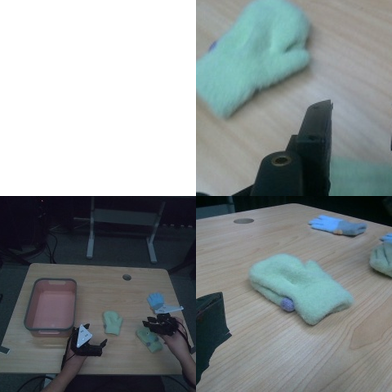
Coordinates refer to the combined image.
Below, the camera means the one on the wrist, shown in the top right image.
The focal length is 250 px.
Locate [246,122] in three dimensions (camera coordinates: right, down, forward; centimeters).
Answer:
(-3.6, 2.0, 20.3)

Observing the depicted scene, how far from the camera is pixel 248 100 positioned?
21.3 cm

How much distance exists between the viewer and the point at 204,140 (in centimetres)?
20.1

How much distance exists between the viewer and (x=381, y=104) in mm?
190

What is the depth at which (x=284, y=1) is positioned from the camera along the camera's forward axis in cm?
22.8

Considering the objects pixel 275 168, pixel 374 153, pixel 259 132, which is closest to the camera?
pixel 275 168

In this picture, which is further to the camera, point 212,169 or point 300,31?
point 300,31

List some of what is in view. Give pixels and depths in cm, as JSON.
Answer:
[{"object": "light green mitten", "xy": [248, 54], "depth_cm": 21.2}]

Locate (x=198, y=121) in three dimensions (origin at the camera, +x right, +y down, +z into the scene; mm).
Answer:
(-74, 19, 211)

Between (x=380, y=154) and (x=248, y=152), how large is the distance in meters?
0.10

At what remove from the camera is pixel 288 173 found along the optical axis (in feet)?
0.21

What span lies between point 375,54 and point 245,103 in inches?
4.74

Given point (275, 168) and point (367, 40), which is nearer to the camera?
point (275, 168)

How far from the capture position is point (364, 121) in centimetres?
18.6

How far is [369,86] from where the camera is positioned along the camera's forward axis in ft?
0.66

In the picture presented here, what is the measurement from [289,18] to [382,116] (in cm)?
11.3

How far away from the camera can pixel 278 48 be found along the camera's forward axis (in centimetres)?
21.2

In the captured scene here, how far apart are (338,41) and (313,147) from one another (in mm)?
176
